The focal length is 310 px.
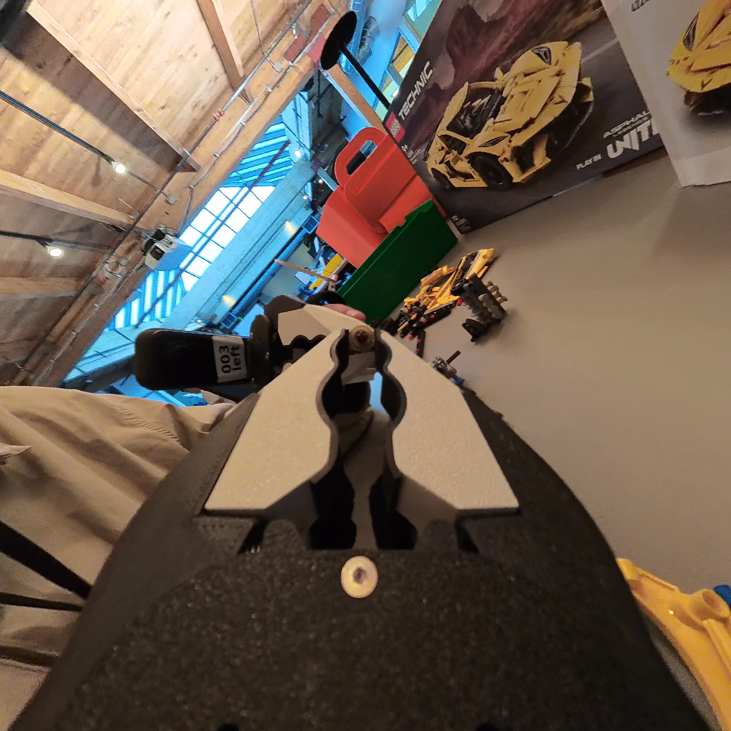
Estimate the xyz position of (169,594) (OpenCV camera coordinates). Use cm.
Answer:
(-3.1, 3.6, 4.8)

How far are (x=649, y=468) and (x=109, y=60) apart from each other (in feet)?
14.76

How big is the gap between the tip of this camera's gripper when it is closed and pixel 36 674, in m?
0.34

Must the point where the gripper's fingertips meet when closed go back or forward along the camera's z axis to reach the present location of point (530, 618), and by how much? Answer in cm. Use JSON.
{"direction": "back", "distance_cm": 10.7}

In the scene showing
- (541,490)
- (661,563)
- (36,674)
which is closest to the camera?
(541,490)

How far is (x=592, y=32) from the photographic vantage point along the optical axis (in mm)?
276

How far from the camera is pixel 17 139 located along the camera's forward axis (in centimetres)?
262.6

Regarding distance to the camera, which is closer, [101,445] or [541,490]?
[541,490]

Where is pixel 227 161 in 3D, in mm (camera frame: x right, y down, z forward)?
(-2027, -3003, 4517)

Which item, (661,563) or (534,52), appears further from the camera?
(534,52)

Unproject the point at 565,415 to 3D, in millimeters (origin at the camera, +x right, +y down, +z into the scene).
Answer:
(125, 31, 191)

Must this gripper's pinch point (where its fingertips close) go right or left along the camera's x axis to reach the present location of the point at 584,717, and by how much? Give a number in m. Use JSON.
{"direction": "right", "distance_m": 0.027}

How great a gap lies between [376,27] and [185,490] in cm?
698.2

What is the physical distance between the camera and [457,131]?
1.502ft

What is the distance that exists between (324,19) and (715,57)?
235.06 inches

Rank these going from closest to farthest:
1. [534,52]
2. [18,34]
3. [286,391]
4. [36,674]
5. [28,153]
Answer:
[286,391], [36,674], [534,52], [18,34], [28,153]

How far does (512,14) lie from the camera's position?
0.31 m

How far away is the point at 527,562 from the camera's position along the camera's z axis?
0.179 ft

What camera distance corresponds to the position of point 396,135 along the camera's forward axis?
0.56 metres

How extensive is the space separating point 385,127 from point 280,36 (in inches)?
198.17

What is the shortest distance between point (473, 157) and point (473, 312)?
0.30 m

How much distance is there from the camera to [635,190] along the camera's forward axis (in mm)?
294

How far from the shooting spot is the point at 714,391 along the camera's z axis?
0.465 feet

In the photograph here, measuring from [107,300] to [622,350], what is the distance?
606.6 centimetres

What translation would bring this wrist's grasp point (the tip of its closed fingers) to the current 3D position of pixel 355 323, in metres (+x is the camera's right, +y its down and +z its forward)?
(-0.005, -0.008, 0.018)

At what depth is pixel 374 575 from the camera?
0.05 metres

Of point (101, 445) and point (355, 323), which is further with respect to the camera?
point (101, 445)
